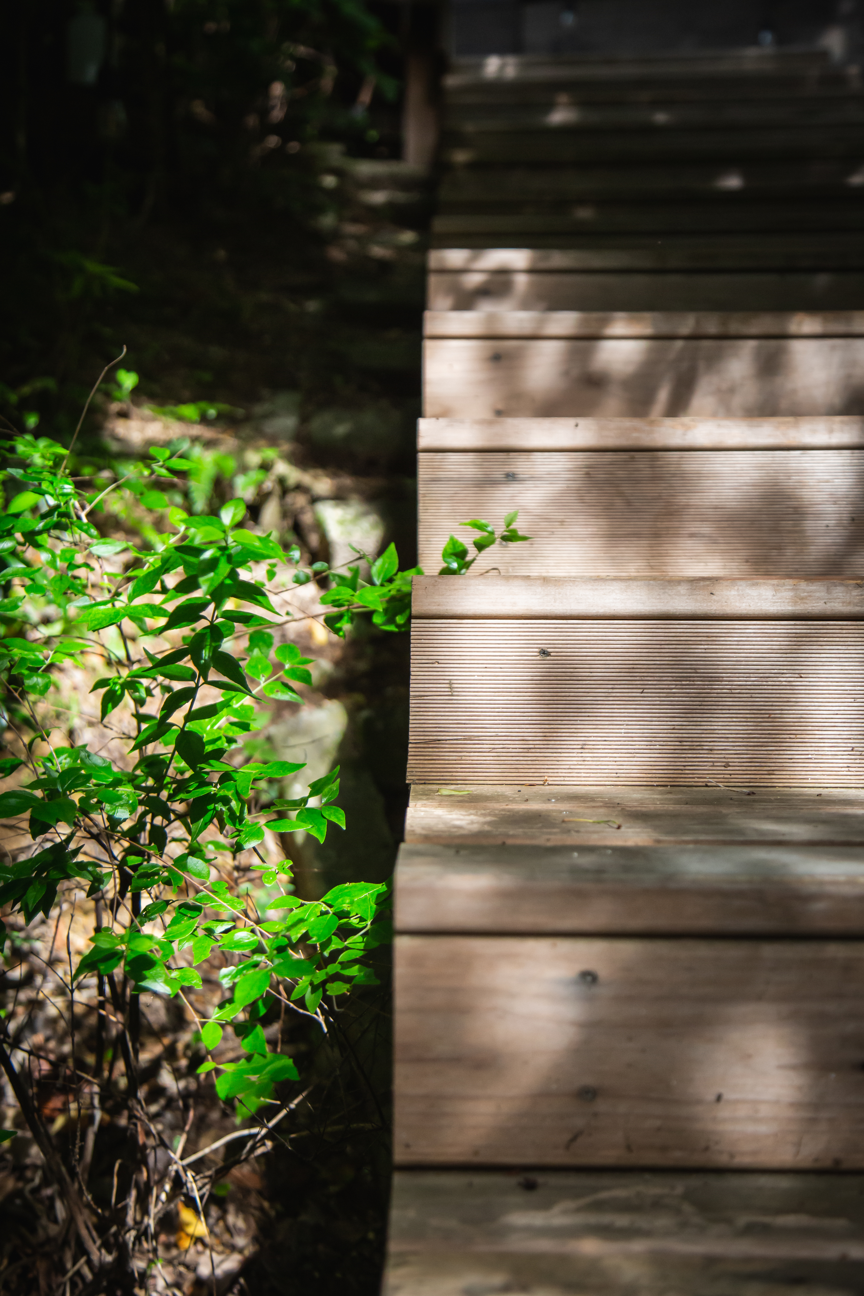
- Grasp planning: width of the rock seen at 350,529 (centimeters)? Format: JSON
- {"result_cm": 13.0}
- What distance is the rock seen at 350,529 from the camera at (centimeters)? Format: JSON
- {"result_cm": 151.4}
